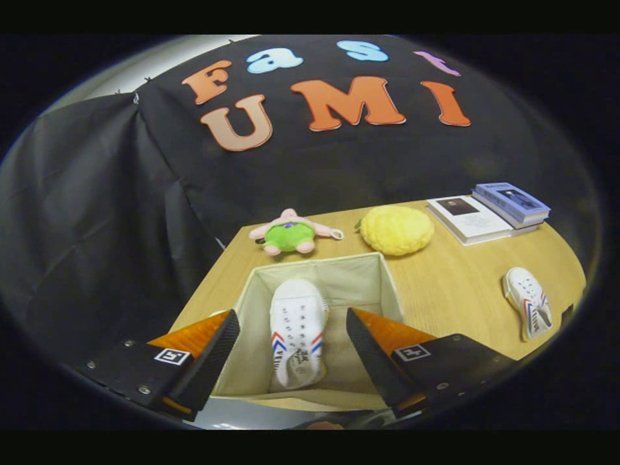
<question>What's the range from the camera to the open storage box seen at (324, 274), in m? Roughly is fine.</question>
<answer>0.27 m</answer>
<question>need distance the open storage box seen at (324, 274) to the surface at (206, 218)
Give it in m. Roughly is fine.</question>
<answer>0.77 m</answer>
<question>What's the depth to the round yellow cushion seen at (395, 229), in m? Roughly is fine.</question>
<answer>0.38 m</answer>
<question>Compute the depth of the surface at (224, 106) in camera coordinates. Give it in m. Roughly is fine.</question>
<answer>0.55 m</answer>
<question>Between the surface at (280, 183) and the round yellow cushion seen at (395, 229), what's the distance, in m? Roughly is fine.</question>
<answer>0.48 m</answer>
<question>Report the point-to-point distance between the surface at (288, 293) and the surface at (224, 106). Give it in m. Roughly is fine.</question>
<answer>0.69 m</answer>
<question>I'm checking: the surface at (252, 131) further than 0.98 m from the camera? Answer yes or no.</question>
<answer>no</answer>
